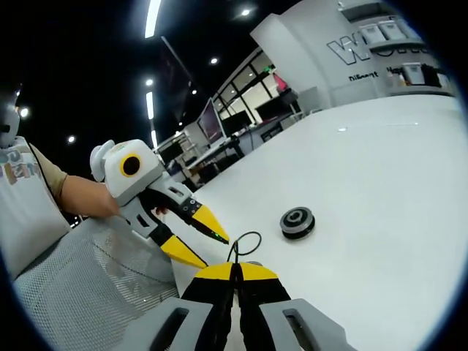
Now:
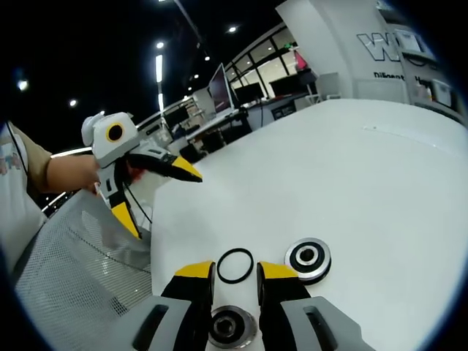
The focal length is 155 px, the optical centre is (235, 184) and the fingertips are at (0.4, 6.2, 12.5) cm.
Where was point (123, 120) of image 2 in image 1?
[139, 149]
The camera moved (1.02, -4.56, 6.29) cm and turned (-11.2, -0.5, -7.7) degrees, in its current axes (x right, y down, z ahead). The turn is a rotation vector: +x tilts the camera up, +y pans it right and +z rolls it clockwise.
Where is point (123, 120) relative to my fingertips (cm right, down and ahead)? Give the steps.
Match in image 1: (139, 149)
Lens distortion: too large to triangulate
Depth ≈ 16.2 cm
Right of the camera ≈ -16.0 cm
Down from the camera ≈ -9.2 cm
Offset = (right, down, depth) − fingertips = (-16.0, -9.2, 16.2) − (0.4, 6.2, 12.5) = (-16.4, -15.4, 3.7) cm
Between the fingers? no
